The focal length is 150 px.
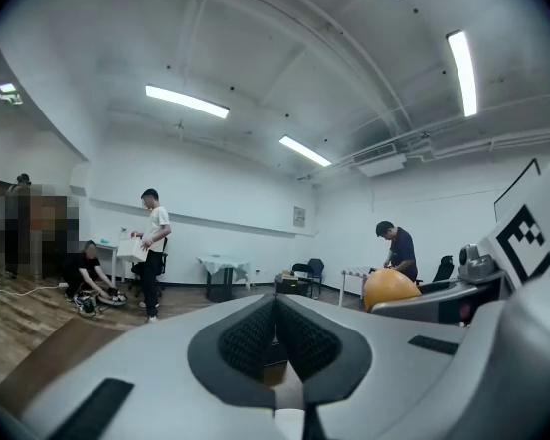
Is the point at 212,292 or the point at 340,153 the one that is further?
the point at 340,153

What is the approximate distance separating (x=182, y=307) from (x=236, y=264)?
3.862 feet

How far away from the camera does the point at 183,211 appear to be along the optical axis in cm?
307.4

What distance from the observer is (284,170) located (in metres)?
4.419

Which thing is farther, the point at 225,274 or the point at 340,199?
the point at 340,199

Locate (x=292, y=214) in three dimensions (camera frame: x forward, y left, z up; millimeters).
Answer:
(4637, -554, 169)

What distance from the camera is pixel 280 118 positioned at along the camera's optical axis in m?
2.778

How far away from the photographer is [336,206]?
4.472m

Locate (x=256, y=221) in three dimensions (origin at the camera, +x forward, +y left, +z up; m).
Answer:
(3.988, 0.502, -0.041)

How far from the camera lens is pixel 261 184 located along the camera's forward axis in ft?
13.570

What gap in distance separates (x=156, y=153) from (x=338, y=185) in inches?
199.68

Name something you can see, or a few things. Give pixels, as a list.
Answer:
- food (391, 288)

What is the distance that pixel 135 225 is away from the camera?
2.528 metres

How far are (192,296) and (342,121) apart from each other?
4.632 m

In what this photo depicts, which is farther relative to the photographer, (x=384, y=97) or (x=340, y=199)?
(x=340, y=199)

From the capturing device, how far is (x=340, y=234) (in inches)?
165.39

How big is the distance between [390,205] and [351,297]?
97.44 inches

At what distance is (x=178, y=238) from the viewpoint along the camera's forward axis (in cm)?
299.6
